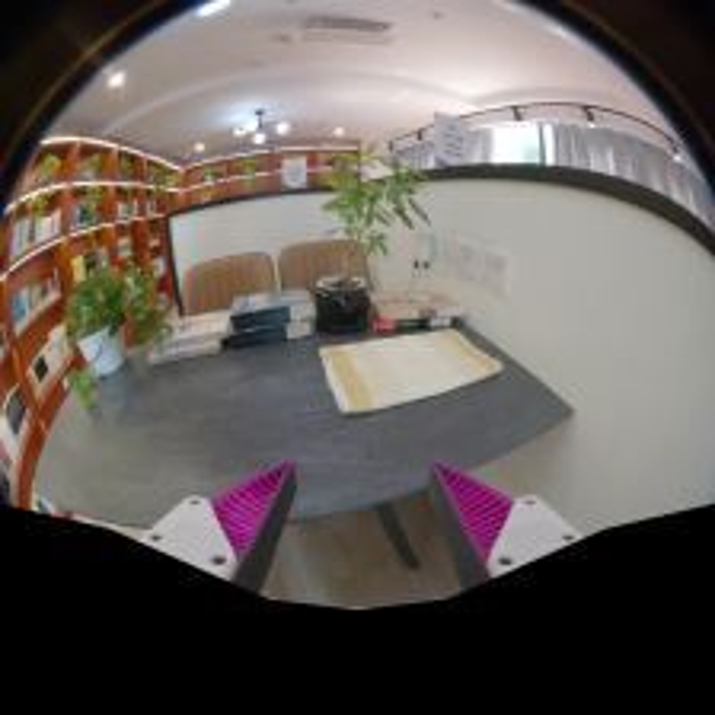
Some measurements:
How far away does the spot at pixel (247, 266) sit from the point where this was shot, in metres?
1.051 metres from the camera.
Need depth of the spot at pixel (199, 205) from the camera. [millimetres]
About 1271 millimetres from the camera.
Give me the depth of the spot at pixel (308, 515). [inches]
11.5 inches.
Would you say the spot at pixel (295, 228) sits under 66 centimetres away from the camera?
Nope.
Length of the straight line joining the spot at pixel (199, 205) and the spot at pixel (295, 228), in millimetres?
Approximately 628 millimetres.
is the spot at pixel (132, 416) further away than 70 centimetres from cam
Nope.
